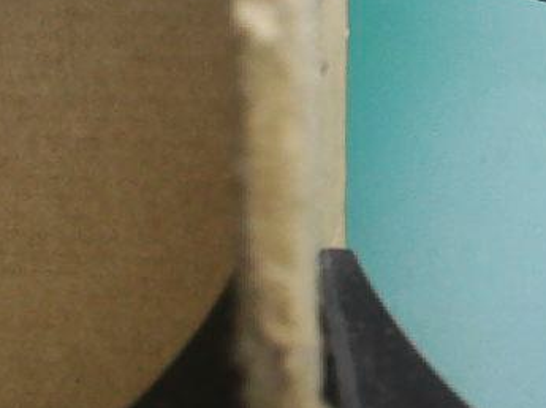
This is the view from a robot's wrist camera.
The real-world distance between the spot at (518, 5) and the spot at (519, 95) is approximately 6.2 centimetres.
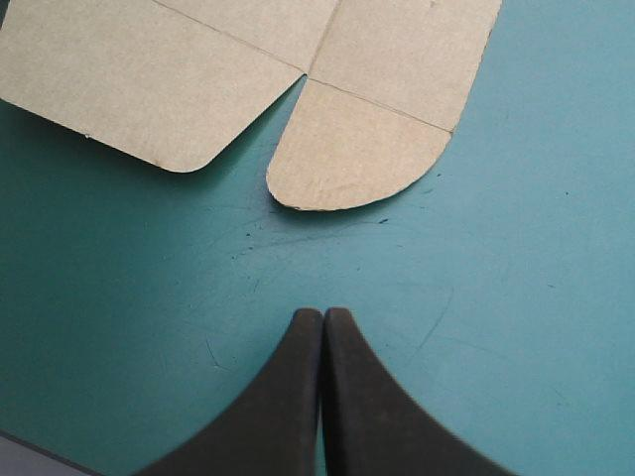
The real-world distance between the spot at (248, 419) and the spot at (286, 385) is approximately 1.2 centimetres.
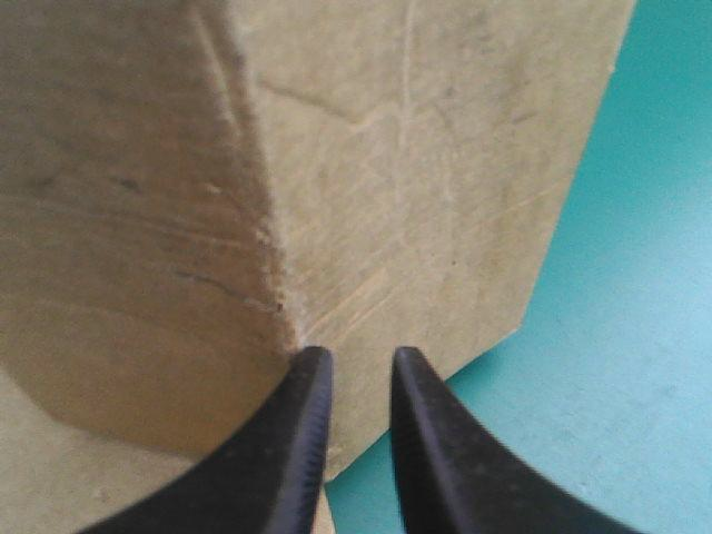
The real-world distance between the spot at (382, 83) and the spot at (655, 261) is approximately 22.9 centimetres.
